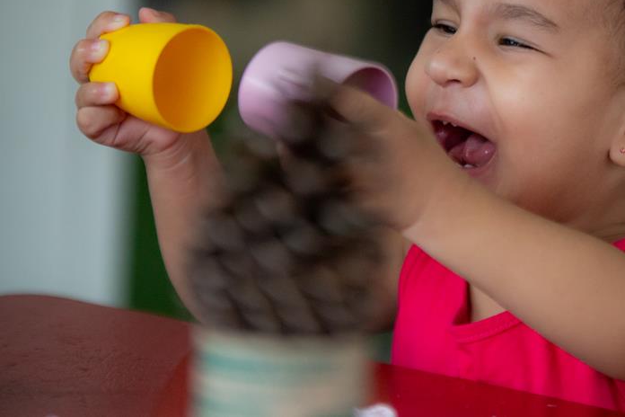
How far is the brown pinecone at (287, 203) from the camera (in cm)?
113.4
